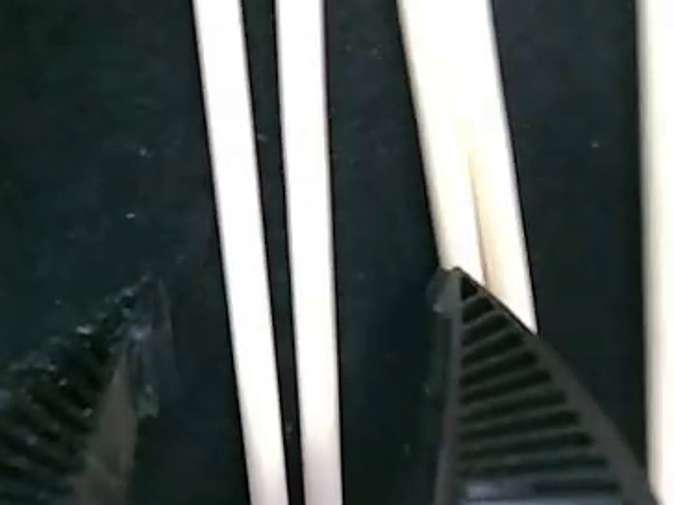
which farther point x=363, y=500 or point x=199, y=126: point x=363, y=500
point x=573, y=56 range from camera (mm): 123
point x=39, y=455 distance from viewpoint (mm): 92
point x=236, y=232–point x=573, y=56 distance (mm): 54
